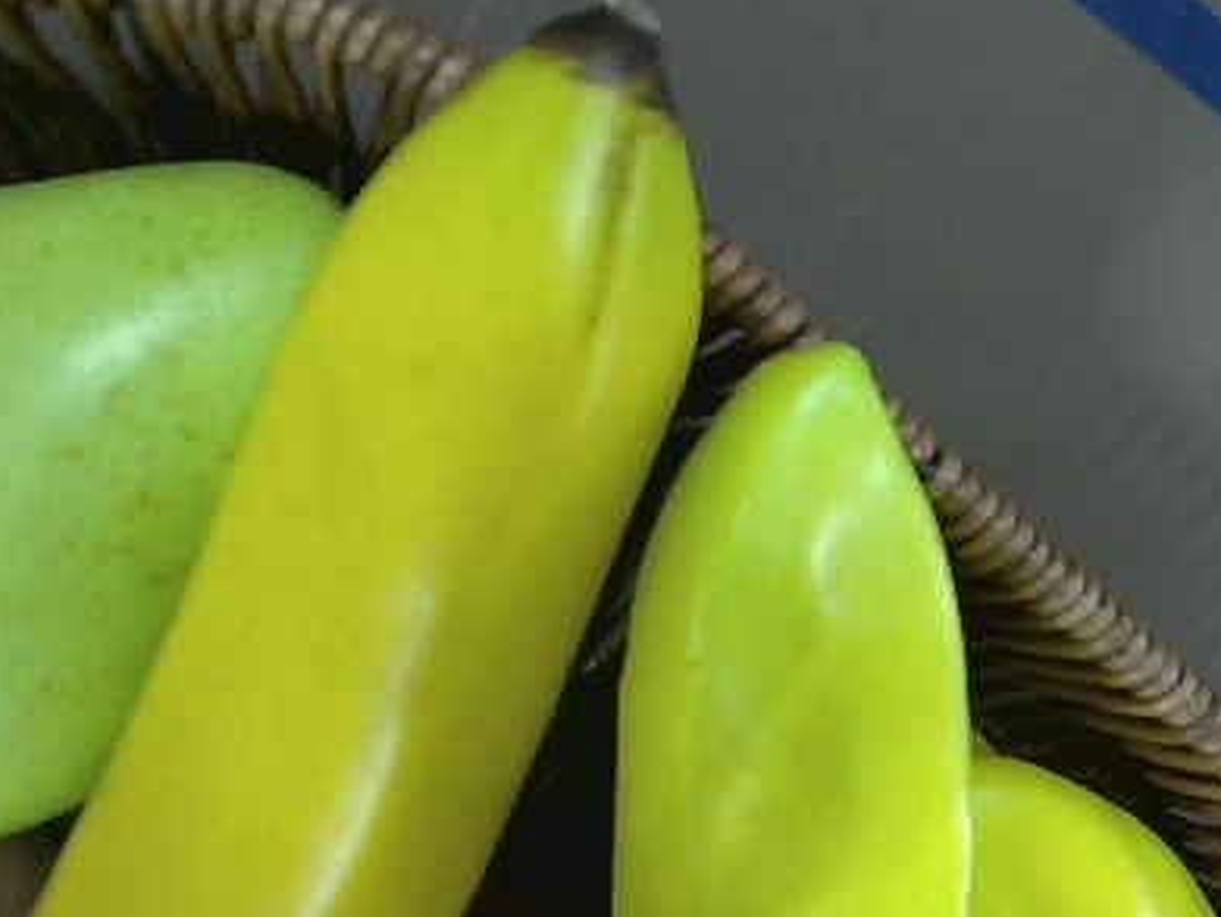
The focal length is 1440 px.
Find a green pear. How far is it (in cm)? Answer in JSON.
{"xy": [23, 364], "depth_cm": 14.5}
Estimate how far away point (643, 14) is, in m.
0.14
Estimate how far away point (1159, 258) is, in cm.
20.8
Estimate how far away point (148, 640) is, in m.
0.15
